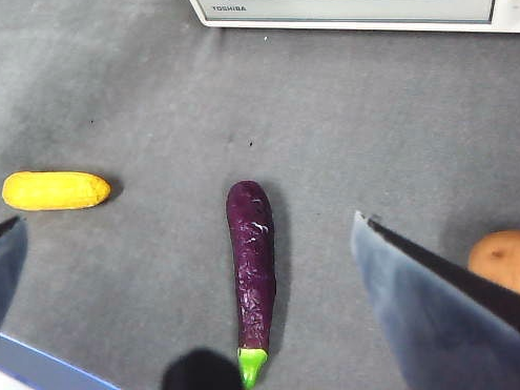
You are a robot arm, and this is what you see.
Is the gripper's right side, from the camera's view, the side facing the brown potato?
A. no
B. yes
B
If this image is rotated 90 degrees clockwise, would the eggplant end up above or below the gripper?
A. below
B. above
A
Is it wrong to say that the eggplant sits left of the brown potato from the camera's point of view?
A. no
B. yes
A
